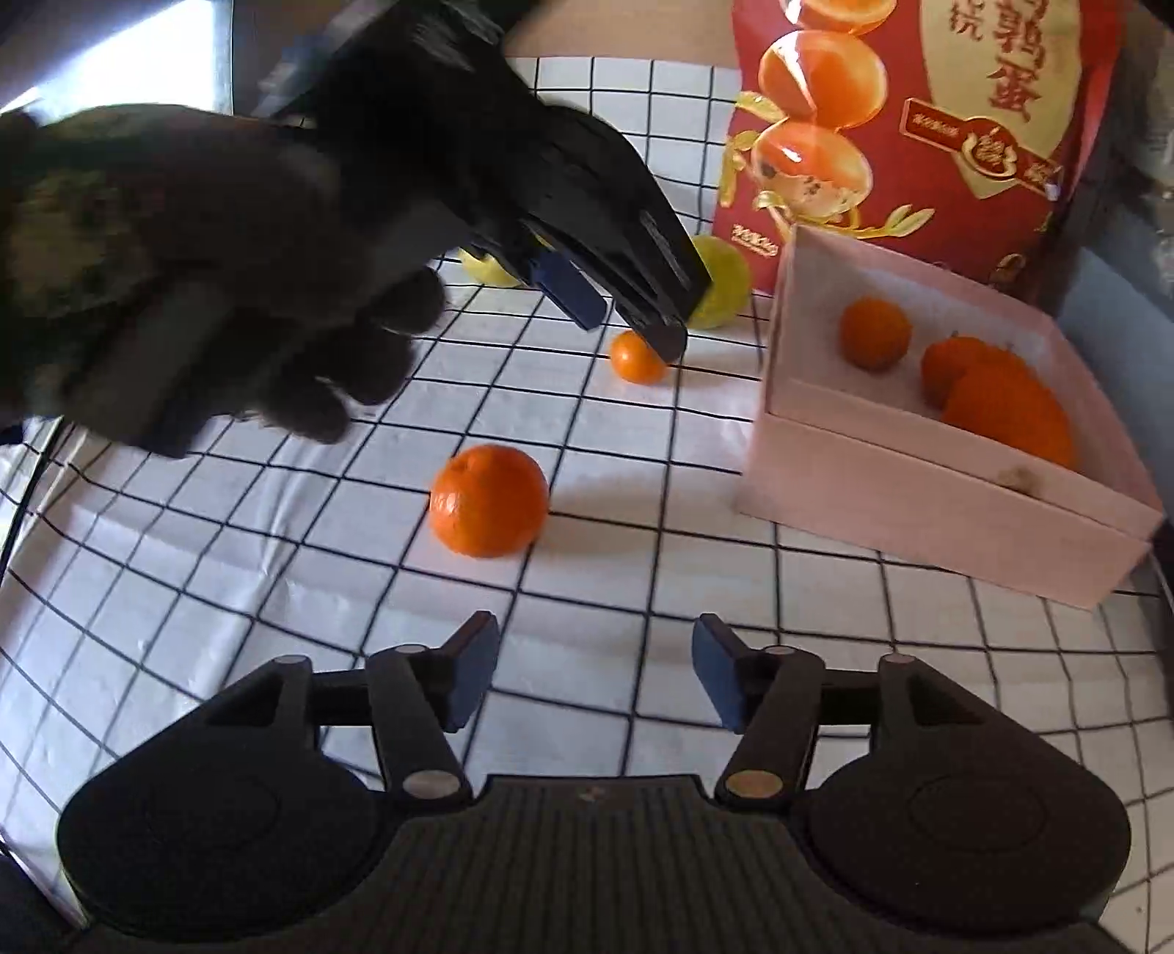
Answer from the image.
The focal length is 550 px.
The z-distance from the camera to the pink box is 18.1 centimeters.
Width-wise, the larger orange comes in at 4.3 centimeters.
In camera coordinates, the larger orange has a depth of 18.3 centimeters.
